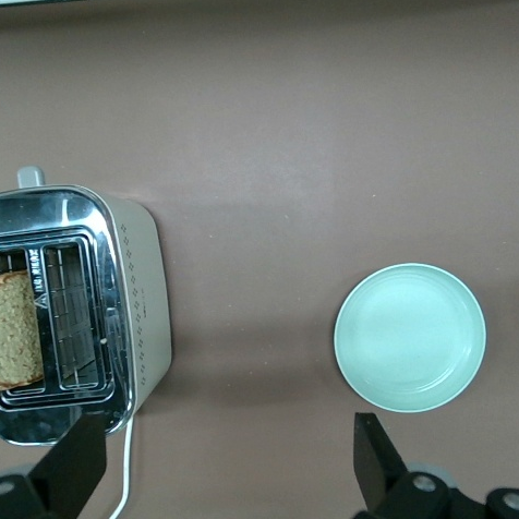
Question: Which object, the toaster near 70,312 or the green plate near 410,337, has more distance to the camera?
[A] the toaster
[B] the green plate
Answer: [B]

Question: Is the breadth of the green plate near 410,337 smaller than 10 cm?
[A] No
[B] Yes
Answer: [A]

